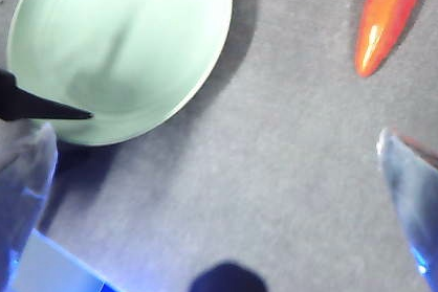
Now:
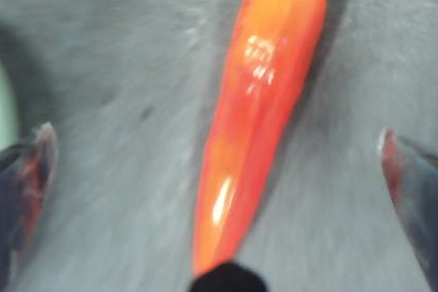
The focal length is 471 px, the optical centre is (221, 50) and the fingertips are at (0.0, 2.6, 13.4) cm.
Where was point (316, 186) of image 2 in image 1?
out of view
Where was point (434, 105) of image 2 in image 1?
out of view
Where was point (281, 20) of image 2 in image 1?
out of view
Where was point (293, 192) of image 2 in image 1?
[427, 28]
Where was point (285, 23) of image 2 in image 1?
out of view
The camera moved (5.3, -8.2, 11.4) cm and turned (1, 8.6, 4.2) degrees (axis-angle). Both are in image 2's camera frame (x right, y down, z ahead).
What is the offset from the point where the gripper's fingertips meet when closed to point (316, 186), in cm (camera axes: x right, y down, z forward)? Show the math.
In image 1: out of view, so can't triangulate
Estimated depth: about 21.5 cm
Right of the camera = (x - centre x) * depth / focal length = (316 - 221) * 21.5 / 471 = 4.3 cm
Down from the camera = (y - centre y) * depth / focal length = (186 - 50) * 21.5 / 471 = 6.2 cm
Offset = (right, down, depth) - fingertips = (4.3, 6.2, 21.5) - (0.0, 2.6, 13.4) = (4.3, 3.6, 8.1) cm
Is that point where the fingertips would close? no
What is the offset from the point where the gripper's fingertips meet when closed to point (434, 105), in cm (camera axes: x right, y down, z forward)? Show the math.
In image 1: out of view, so can't triangulate
Estimated depth: about 21.4 cm
Right of the camera = (x - centre x) * depth / focal length = (434 - 221) * 21.4 / 471 = 9.7 cm
Down from the camera = (y - centre y) * depth / focal length = (105 - 50) * 21.4 / 471 = 2.5 cm
Offset = (right, down, depth) - fingertips = (9.7, 2.5, 21.4) - (0.0, 2.6, 13.4) = (9.7, -0.1, 8.0) cm
Is that point where the fingertips would close? no
